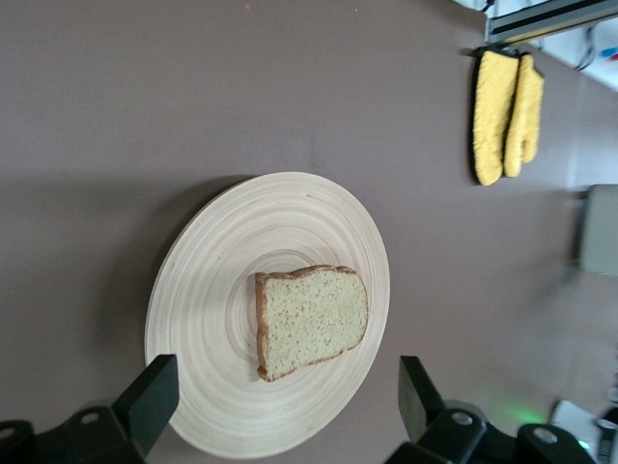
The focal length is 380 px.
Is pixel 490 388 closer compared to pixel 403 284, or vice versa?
pixel 403 284

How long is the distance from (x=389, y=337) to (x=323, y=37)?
1.405ft

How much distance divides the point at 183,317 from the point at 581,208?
117.1 centimetres

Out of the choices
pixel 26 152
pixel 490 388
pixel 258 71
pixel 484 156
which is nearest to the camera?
pixel 26 152

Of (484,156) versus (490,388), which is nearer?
(484,156)

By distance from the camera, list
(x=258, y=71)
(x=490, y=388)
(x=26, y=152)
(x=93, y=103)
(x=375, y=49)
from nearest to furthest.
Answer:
(x=26, y=152), (x=93, y=103), (x=258, y=71), (x=375, y=49), (x=490, y=388)

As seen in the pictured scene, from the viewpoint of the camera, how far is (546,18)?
0.57 meters

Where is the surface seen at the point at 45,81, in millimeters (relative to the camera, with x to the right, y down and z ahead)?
(-201, -116, 280)

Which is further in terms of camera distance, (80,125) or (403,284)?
(403,284)

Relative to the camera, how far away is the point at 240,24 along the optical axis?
0.37 meters

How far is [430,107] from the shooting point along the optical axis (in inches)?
22.62

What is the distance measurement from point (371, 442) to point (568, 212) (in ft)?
2.75

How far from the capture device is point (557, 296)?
3.365 feet

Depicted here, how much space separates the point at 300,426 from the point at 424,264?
31.7 cm

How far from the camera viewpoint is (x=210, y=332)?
1.219 ft

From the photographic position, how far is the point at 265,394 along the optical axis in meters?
0.42

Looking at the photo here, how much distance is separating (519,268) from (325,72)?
66.1 centimetres

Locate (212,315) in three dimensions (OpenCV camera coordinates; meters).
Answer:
(-0.099, 0.079, 0.372)

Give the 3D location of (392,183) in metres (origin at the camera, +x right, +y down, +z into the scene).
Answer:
(0.116, -0.076, 0.540)

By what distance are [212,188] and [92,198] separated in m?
0.11

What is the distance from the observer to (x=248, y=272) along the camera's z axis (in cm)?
39.5

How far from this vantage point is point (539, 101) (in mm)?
751

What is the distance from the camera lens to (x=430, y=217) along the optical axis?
606 mm
